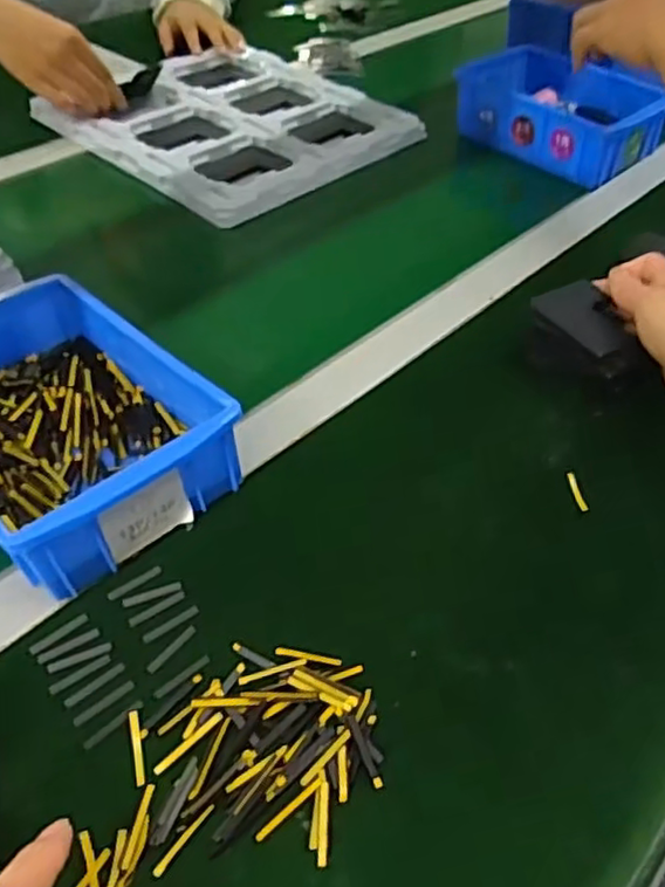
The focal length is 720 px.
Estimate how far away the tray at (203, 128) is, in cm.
80.5
